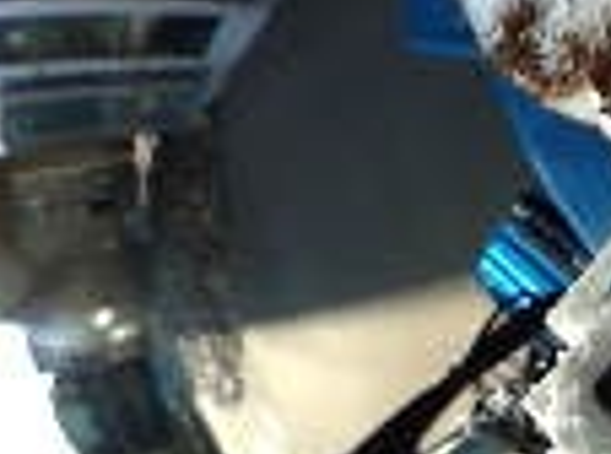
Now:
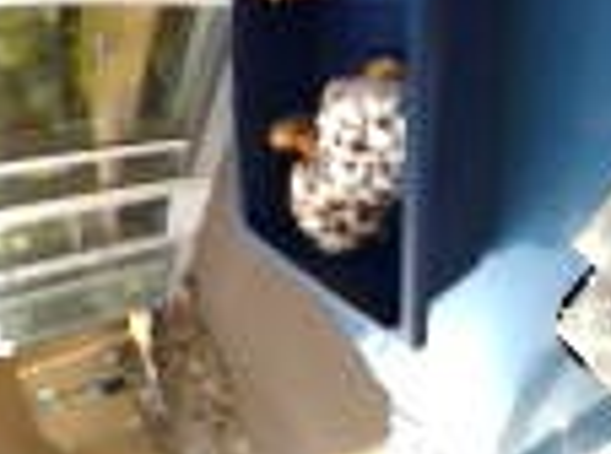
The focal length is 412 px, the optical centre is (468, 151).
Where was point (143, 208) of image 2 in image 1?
[186, 24]
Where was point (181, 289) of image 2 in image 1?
[201, 115]
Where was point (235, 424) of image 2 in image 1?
[220, 258]
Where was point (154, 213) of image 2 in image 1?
[196, 32]
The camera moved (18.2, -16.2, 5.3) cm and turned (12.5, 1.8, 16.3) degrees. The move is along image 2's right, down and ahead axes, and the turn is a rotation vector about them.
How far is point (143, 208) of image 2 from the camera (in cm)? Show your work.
Same point in image 1: (186, 24)
Lens distortion: too large to triangulate
Depth by eye ≈ 245.3 cm
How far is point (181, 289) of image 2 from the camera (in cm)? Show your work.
Same point in image 1: (201, 115)
Lens distortion: too large to triangulate
Depth by eye ≈ 363.0 cm
